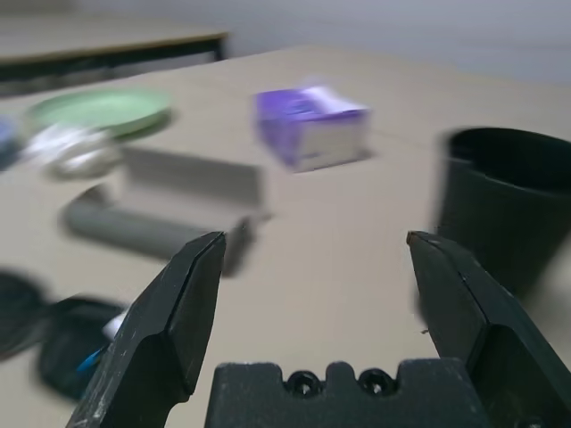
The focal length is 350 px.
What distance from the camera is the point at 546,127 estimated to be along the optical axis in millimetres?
552

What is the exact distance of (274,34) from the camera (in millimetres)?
1480

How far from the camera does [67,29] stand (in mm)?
1300

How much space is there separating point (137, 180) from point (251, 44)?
143.4 cm

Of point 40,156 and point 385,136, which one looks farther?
point 385,136

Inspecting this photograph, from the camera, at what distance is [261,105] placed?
1.433 feet

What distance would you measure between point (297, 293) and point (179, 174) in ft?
0.537

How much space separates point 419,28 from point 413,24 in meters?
0.025

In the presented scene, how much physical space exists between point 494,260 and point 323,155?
0.257 metres

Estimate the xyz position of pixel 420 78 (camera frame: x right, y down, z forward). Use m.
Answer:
(0.335, -0.324, 0.842)

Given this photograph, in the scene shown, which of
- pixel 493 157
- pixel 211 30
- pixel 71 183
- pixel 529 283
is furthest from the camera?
pixel 211 30

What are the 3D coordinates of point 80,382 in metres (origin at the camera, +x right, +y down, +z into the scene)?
(-0.104, 0.089, 0.180)

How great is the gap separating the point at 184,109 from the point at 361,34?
885mm

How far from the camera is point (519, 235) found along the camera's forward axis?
16.1 centimetres

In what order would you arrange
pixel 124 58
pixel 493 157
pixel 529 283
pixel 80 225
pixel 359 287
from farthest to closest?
pixel 124 58, pixel 80 225, pixel 359 287, pixel 493 157, pixel 529 283

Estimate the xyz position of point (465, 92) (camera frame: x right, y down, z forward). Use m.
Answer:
(0.386, -0.252, 0.732)

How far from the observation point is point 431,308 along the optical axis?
104 mm

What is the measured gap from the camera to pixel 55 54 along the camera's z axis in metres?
0.984

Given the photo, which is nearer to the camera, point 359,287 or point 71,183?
point 359,287

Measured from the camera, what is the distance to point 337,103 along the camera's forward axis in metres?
0.408

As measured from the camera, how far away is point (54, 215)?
12.52 inches

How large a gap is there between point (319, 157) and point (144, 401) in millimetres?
357

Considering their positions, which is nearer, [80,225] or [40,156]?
[80,225]
